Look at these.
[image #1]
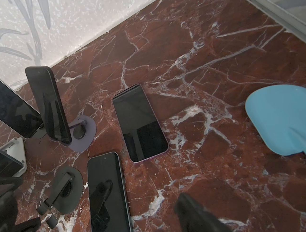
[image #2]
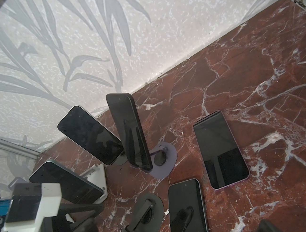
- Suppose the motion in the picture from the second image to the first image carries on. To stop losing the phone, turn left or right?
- Left
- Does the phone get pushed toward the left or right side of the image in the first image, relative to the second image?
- Left
